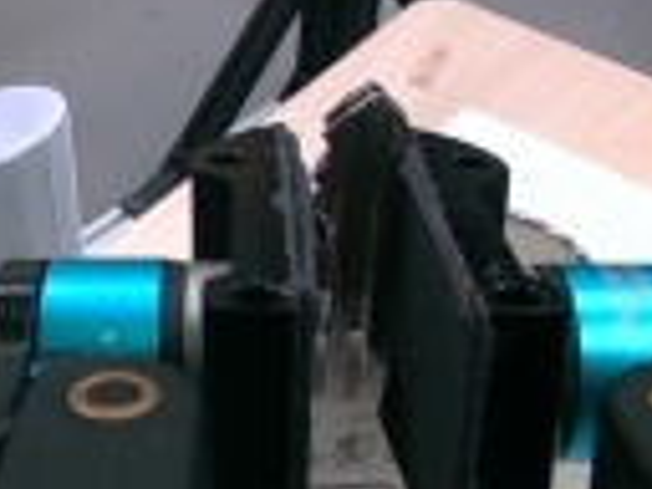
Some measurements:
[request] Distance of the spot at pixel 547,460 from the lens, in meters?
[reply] about 0.08 m
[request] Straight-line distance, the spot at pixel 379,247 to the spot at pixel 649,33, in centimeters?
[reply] about 186 cm
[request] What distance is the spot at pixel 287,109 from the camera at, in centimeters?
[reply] about 59 cm
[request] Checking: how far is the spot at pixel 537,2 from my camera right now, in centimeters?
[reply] about 189 cm
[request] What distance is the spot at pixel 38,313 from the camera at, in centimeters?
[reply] about 9 cm
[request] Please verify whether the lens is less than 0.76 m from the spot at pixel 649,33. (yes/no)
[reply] no
